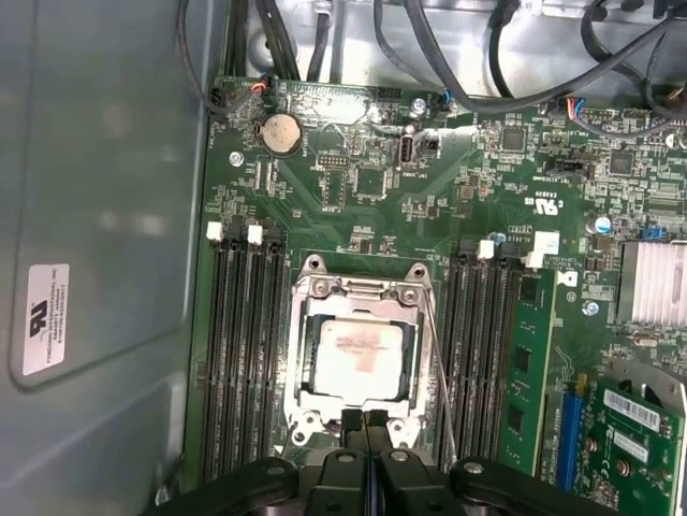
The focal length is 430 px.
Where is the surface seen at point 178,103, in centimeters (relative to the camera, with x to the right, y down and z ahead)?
(-7.4, -7.3, 19.4)

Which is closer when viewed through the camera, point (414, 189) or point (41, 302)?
point (41, 302)

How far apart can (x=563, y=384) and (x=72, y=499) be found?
0.743 ft

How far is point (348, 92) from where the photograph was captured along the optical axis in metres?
0.226

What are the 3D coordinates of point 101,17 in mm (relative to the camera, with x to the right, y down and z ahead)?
(-74, -76, 131)

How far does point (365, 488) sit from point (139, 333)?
120 mm

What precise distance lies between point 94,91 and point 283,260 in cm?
11.7

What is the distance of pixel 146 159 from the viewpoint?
0.169 meters

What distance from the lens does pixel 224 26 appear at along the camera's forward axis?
0.238 m

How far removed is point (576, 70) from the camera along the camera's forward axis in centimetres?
23.7

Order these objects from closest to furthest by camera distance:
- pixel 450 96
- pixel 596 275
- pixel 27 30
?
pixel 27 30
pixel 450 96
pixel 596 275

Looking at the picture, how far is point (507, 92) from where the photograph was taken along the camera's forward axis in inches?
8.94

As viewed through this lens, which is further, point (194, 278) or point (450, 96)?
point (194, 278)

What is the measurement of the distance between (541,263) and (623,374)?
0.061 m

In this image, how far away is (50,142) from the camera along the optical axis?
11.5 centimetres

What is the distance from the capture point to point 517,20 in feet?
0.774

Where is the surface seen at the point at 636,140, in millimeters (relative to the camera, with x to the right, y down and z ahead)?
(157, -65, 223)

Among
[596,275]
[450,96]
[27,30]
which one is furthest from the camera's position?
[596,275]

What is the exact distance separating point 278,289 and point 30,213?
0.127 meters

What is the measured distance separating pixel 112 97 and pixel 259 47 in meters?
0.123

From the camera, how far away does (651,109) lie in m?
0.222

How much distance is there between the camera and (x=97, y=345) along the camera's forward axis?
0.146 m
